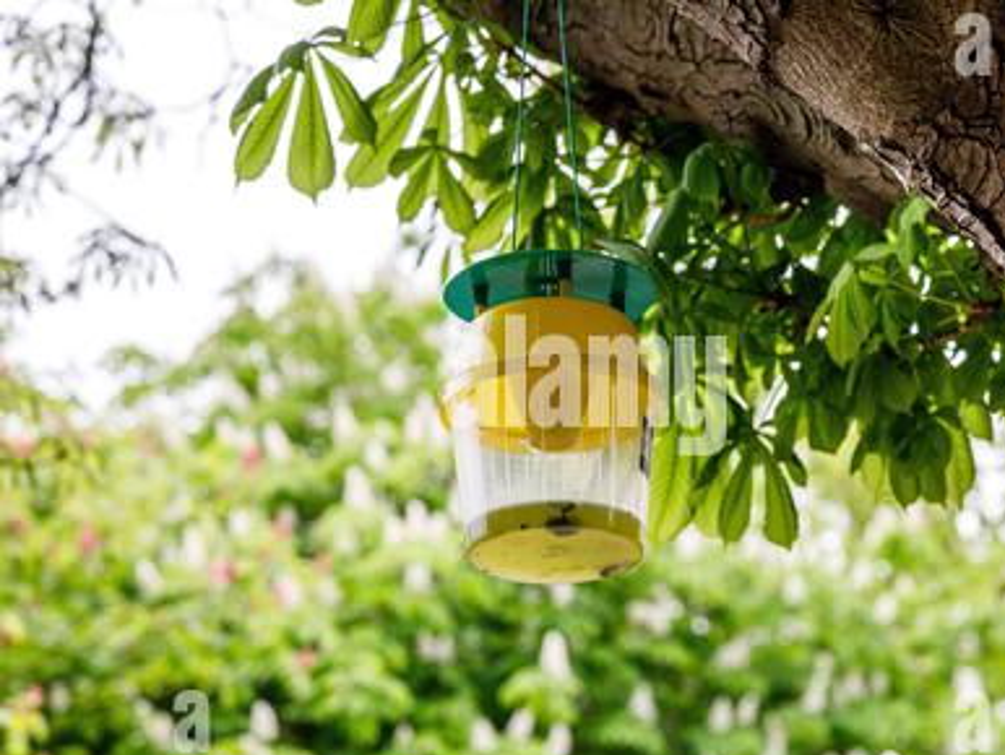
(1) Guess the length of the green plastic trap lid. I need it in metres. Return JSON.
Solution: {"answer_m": 0.14}
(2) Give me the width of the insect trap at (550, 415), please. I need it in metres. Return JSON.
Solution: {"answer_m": 0.13}
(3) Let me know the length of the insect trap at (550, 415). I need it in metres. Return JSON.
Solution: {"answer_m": 0.22}
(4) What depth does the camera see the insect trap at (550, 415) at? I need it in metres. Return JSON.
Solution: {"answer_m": 1.70}
